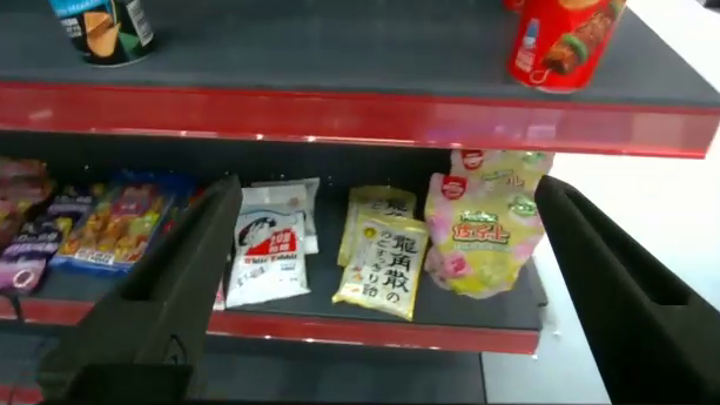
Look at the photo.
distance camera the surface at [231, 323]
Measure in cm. around 62.7 cm
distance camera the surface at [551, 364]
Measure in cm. around 108.8 cm
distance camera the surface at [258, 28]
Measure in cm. around 39.0 cm
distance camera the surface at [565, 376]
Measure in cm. around 107.0 cm
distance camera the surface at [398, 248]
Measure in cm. around 68.2 cm
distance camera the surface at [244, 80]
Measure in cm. around 31.2 cm
